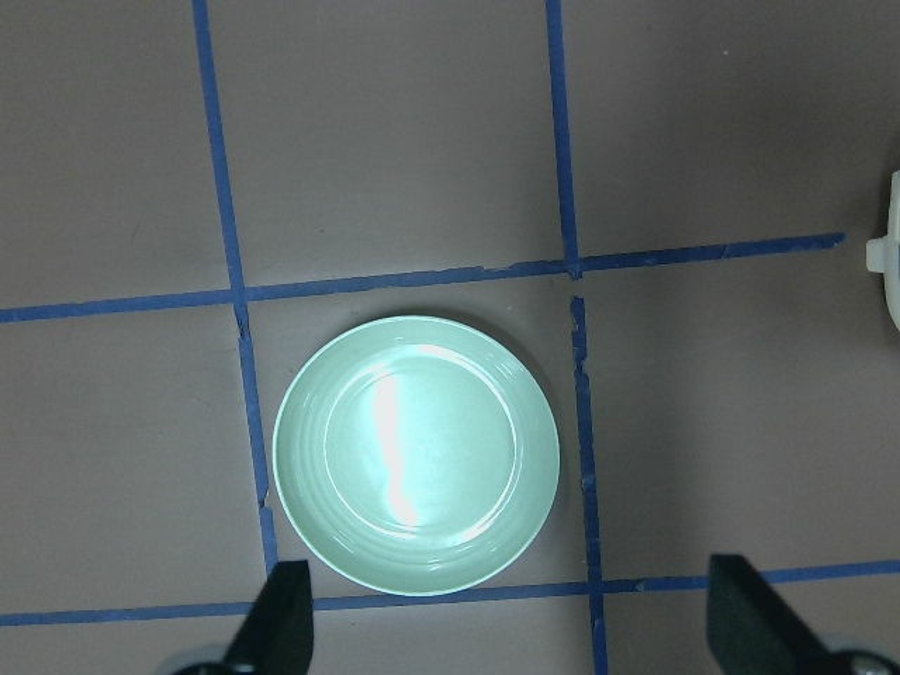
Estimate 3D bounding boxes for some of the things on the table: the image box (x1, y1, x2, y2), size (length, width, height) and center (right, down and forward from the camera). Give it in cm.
- light green plate: [273, 316, 560, 595], [20.1, 19.9, 1.5], [-2.5, 8.7, 47.7] cm

